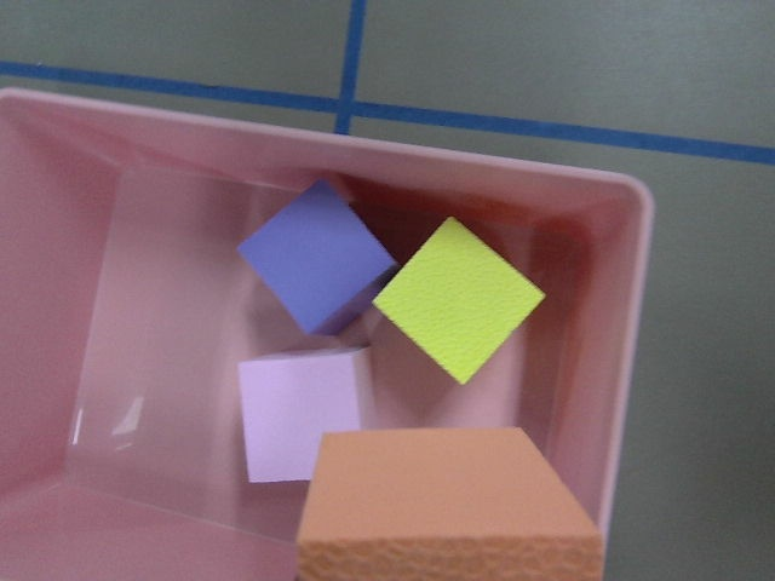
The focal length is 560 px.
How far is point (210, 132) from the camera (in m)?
0.279
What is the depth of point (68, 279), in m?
0.345
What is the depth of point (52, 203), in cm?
32.3
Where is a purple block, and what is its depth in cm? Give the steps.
Position in the image: (316, 254)
Edge pixels: (277, 297), (364, 226)
Size in pixels = √((364 − 277)² + (297 − 226)²) = 112 px
Real size ≈ 6.0 cm
Depth = focal length × real size / size in pixels = 560 × 6.0 / 112 = 30.0 cm
